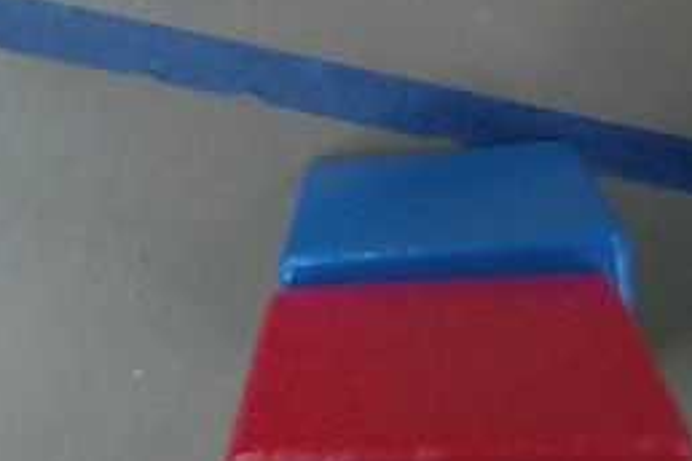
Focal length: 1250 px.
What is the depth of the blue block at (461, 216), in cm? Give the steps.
Physical size ~ 5.1 cm
Edge pixels: (296, 207), (620, 225)
Size in the image = sqrt((620 - 296)**2 + (225 - 207)**2) = 324 px
Depth = focal length * physical size / size in the image = 1250 * 5.1 / 324 = 19.7 cm
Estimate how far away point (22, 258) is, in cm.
22.8
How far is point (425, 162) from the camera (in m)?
0.21
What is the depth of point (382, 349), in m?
0.16
